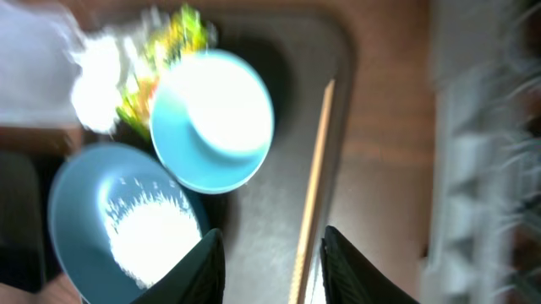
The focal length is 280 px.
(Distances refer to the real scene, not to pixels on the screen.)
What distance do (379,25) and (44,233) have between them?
1.450ft

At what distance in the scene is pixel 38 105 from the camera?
351mm

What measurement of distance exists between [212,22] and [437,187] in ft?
0.87

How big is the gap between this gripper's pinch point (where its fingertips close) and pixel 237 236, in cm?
21.7

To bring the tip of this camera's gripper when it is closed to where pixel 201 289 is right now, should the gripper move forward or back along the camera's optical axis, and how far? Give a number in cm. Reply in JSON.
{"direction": "back", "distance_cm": 2.8}

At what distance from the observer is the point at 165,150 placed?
265 mm

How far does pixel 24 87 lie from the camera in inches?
14.06

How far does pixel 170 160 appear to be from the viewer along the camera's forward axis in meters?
0.26

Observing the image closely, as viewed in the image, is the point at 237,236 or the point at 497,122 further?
the point at 237,236

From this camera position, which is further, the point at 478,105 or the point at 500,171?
the point at 500,171

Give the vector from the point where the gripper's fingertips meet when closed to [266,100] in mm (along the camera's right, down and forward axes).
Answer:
(-1, -77, 132)

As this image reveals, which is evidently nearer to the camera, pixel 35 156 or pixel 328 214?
pixel 328 214

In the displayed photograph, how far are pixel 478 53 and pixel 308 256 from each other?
0.23m

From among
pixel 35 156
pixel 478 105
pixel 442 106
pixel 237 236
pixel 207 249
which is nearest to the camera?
pixel 207 249

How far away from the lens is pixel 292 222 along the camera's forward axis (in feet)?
0.92

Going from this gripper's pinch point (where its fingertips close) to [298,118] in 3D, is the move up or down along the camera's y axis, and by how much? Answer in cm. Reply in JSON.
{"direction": "up", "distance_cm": 6.6}

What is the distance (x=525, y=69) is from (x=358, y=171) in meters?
0.14

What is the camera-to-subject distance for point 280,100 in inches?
10.58

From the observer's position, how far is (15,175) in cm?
33.7

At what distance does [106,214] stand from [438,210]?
14.67 inches

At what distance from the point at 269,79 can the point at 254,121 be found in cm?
4.3

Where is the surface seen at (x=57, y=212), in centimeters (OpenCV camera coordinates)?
(-24.4, 7.1, 31.4)

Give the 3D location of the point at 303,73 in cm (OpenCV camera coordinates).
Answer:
(3.4, -7.3, 25.9)

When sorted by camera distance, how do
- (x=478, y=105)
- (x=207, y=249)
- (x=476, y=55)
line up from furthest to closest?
1. (x=476, y=55)
2. (x=478, y=105)
3. (x=207, y=249)

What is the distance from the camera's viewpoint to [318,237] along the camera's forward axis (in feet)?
0.91

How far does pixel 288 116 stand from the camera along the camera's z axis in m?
0.27

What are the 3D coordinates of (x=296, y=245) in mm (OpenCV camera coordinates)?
(29, 98, 283)
